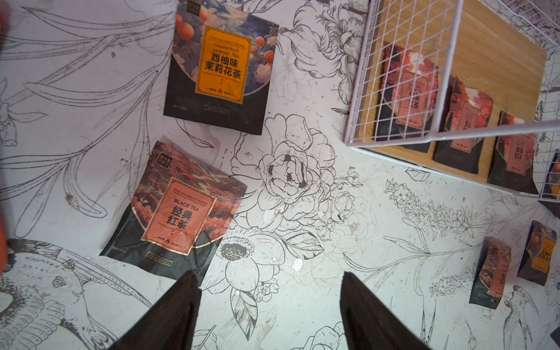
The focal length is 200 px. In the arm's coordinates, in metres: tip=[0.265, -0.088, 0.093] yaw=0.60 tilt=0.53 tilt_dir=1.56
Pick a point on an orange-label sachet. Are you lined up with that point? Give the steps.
Orange-label sachet: at (222, 66)
Where the gripper would land: (241, 227)
Gap right in the picture ≈ -0.015 m
Gap up in the picture ≈ 0.127 m
Picture right, in the arm's axes = (cos(yaw), sin(yaw)) = (cos(0.60), sin(0.60)) = (0.825, 0.565)
Picture up, in the arm's axes = (-sin(yaw), cos(yaw)) = (-0.565, 0.825)
Move = gap right × picture right + gap up × picture up = -0.015 × (0.825, 0.565) + 0.127 × (-0.565, 0.825) = (-0.084, 0.096) m
New position = tip + move = (0.265, -0.088) + (-0.084, 0.096) = (0.181, 0.008) m
Distance to move = √((-0.084)² + 0.096²) = 0.128 m
Lined up (within 0.02 m)? 0.128 ≥ 0.02, so no
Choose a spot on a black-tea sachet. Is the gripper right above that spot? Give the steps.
Black-tea sachet: at (178, 209)
Where the gripper would land: (241, 227)
Gap right in the picture ≈ -0.049 m
Gap up in the picture ≈ 0.020 m
Picture right, in the arm's axes = (cos(yaw), sin(yaw)) = (cos(0.60), sin(0.60)) = (0.825, 0.565)
Picture up, in the arm's axes = (-sin(yaw), cos(yaw)) = (-0.565, 0.825)
Move = gap right × picture right + gap up × picture up = -0.049 × (0.825, 0.565) + 0.020 × (-0.565, 0.825) = (-0.052, -0.011) m
New position = tip + move = (0.265, -0.088) + (-0.052, -0.011) = (0.213, -0.099) m
Distance to move = √((-0.052)² + (-0.011)²) = 0.053 m
Lined up (within 0.02 m)? 0.053 ≥ 0.02, so no
